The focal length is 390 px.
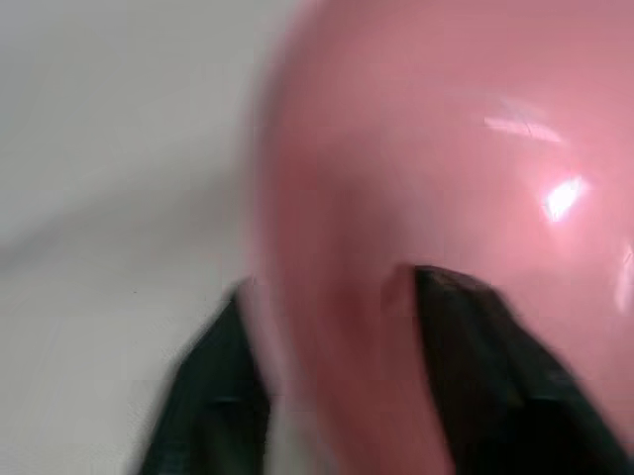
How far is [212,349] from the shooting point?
0.070 meters

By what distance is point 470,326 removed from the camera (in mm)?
70

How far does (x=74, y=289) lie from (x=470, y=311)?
10.0 cm

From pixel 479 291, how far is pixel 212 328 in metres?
0.053

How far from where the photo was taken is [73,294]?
0.106m

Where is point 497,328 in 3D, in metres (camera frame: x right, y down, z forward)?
(0.033, 0.016, 0.068)

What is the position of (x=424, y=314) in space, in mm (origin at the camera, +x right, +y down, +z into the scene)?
(25, 17, 88)

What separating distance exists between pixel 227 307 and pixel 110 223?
0.191ft

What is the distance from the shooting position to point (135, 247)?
0.369 ft

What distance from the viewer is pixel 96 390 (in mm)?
95

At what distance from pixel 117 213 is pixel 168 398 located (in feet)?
0.232

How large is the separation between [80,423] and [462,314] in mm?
90

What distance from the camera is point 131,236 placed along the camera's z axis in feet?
0.373

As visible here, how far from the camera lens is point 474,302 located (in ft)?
0.244

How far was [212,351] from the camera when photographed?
7.0 cm

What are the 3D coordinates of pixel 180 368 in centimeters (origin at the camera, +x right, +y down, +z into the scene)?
(-2.3, 2.3, 6.8)

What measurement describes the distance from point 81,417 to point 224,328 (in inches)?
1.97

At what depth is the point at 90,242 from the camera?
0.112 metres
